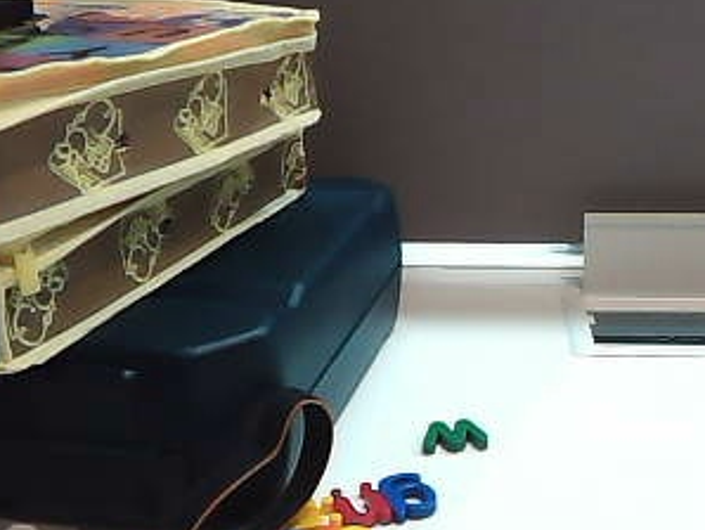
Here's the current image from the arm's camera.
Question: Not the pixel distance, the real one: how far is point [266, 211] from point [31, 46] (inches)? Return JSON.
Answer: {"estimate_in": 6}

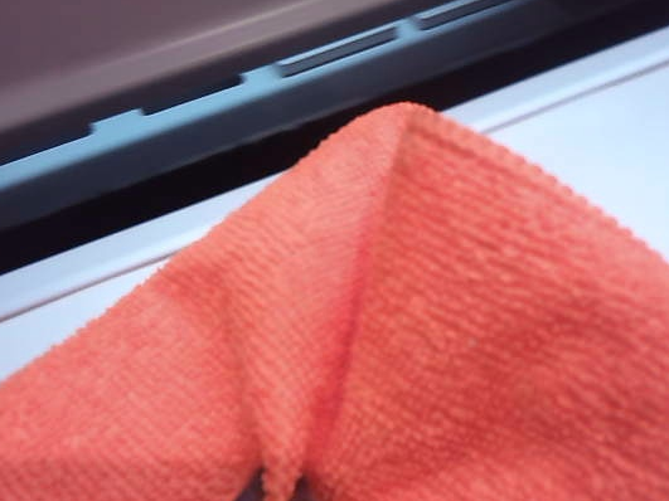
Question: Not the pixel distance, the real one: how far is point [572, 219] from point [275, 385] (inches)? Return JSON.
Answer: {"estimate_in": 2}

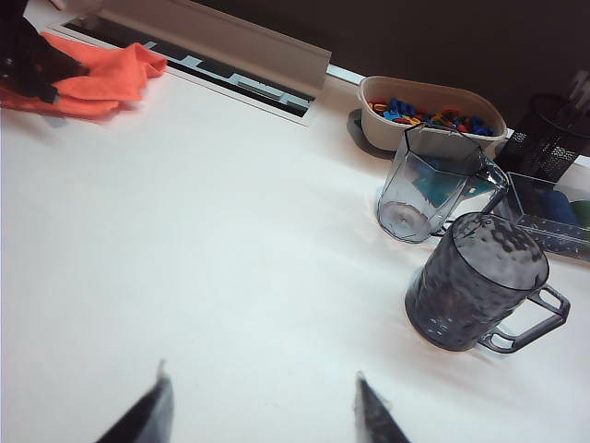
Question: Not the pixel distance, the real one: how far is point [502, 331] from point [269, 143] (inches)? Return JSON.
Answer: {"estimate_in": 13}

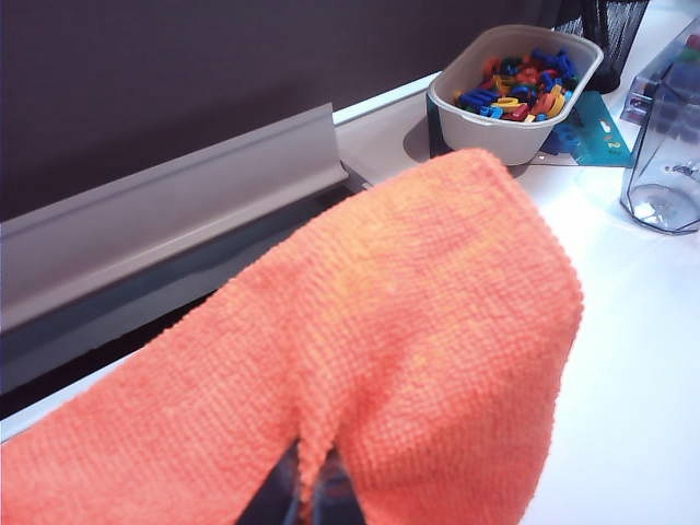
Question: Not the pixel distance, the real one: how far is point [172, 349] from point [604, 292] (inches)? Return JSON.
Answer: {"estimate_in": 12}

